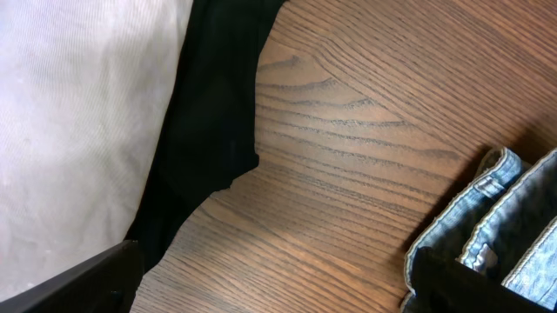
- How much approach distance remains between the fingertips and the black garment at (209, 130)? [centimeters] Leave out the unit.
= 10.5
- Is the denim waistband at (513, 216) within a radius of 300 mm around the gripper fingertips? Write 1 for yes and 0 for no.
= 1
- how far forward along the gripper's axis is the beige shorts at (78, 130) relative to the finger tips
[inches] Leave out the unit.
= 2.8
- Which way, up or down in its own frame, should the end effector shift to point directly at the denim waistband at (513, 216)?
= down
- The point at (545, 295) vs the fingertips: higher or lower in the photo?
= lower
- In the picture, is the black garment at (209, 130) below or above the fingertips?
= above
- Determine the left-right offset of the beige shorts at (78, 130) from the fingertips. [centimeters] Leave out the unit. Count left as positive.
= 10.8
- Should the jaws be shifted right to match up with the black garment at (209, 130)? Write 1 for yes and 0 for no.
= 0
